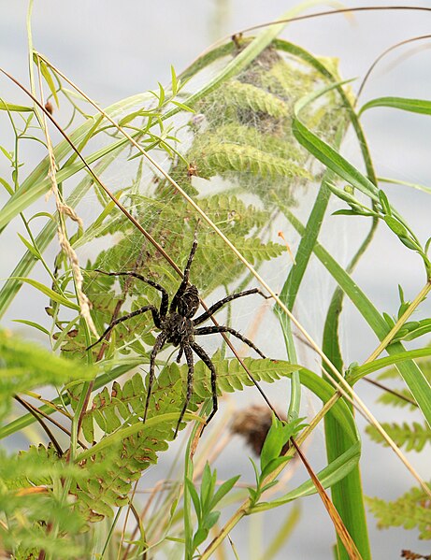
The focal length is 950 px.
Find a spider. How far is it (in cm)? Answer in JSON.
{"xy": [182, 328], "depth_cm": 38.3}
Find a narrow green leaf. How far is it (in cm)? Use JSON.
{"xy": [323, 477], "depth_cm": 35.2}
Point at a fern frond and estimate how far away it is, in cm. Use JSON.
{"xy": [159, 435], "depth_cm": 32.2}
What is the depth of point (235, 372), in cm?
34.3
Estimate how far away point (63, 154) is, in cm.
37.1
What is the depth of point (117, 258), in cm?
38.0
